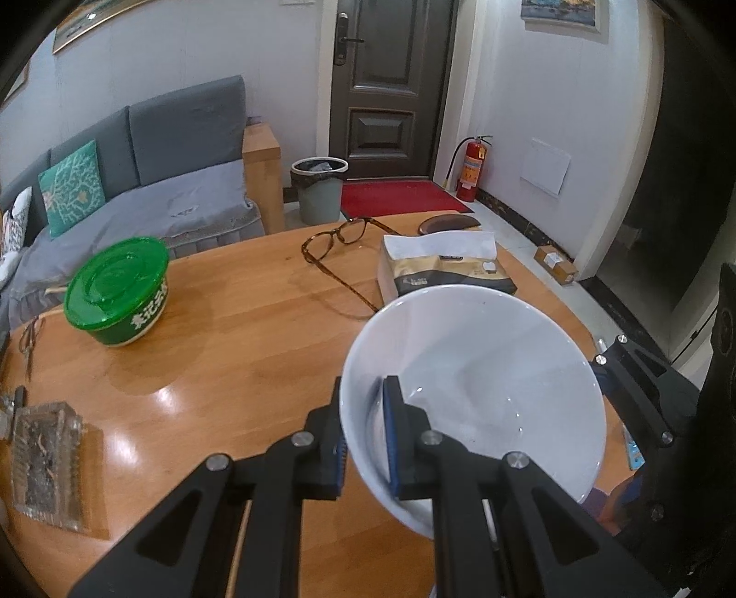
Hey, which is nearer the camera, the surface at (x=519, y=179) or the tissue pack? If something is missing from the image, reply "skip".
The tissue pack
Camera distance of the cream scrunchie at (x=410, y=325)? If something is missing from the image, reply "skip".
skip
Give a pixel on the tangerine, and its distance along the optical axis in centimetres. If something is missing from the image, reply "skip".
skip
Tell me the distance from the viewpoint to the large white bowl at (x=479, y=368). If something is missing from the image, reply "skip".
15.0 centimetres
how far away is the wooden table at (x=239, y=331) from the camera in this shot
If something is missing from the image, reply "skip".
30.8 centimetres
